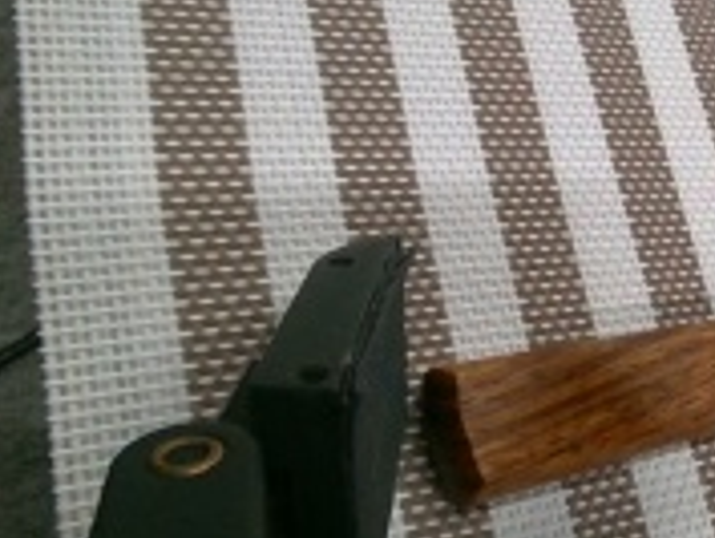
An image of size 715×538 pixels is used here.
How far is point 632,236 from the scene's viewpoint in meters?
0.13

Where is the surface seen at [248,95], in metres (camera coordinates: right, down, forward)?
(-0.014, -0.023, 0.121)

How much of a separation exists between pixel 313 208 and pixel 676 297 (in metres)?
0.06

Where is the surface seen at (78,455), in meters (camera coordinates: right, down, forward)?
(-0.030, 0.020, 0.102)

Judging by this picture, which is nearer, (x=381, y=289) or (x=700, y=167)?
(x=381, y=289)

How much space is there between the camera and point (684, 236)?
13.6 cm

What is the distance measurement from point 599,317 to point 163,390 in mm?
61

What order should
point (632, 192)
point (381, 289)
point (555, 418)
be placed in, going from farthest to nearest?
1. point (632, 192)
2. point (555, 418)
3. point (381, 289)

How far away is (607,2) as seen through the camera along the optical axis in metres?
0.15

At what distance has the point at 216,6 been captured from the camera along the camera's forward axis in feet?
0.41

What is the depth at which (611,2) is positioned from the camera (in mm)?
147

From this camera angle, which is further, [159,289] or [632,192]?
[632,192]

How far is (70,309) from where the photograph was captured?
0.351 feet

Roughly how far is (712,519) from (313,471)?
0.08 m

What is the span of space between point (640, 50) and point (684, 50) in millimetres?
10

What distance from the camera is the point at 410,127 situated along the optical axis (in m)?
0.13

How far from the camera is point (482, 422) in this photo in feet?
0.35

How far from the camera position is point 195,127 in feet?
0.39

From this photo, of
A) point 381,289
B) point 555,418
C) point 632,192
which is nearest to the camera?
point 381,289

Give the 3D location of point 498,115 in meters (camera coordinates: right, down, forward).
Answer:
(0.022, -0.023, 0.132)

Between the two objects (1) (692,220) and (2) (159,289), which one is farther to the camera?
(1) (692,220)

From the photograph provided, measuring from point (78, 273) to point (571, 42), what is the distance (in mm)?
84
